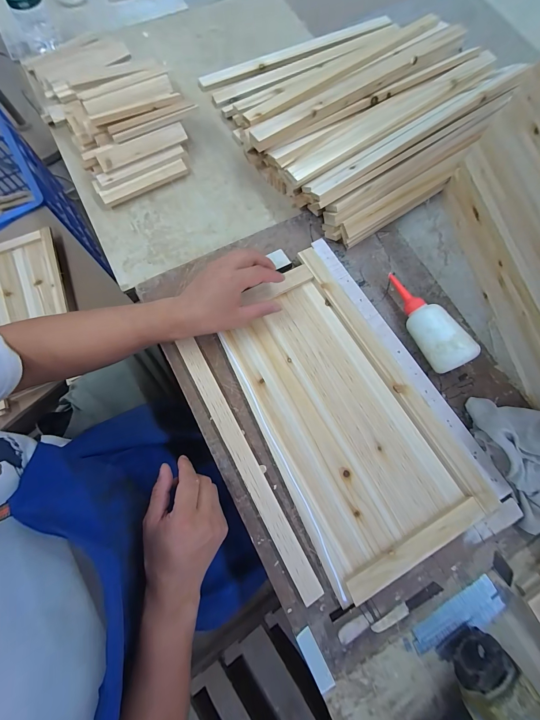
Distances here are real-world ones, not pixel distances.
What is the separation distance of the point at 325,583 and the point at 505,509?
254mm

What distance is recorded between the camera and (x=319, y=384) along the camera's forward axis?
0.408 metres

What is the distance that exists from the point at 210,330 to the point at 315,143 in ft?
1.196

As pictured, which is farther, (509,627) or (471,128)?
(471,128)

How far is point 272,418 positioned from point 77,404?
374 millimetres

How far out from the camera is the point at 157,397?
54.0 centimetres

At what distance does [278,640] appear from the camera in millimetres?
794

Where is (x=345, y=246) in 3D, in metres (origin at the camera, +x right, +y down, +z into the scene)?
(0.130, -0.196, 0.479)

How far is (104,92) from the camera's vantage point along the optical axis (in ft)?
1.598

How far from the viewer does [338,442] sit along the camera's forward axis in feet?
1.269

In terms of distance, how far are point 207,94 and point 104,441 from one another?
0.702 metres

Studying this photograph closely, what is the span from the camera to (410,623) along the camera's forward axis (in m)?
0.339

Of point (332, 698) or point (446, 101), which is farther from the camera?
point (446, 101)

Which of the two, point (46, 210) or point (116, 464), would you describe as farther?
point (46, 210)

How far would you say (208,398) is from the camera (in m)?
0.401

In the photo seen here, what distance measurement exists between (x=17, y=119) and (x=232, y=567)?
2.054m

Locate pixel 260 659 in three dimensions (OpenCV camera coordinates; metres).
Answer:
(-0.028, 0.877, 0.810)

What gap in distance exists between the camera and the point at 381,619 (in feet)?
1.088

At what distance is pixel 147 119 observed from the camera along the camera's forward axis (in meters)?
0.470

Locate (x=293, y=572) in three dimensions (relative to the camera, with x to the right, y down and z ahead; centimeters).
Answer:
(2.9, 26.5, 34.7)

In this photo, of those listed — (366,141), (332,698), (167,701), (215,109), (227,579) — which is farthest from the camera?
(215,109)

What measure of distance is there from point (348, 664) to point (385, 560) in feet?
0.409

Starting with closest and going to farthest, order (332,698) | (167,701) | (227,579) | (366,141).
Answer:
(167,701)
(332,698)
(227,579)
(366,141)
